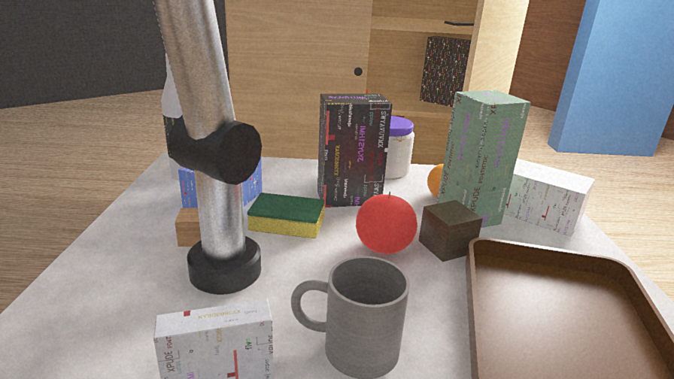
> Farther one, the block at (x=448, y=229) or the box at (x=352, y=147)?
the box
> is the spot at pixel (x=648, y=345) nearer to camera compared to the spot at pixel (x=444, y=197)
yes
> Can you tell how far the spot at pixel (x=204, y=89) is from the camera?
about 41.1 cm
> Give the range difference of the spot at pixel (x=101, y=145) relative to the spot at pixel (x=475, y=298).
about 208.2 cm
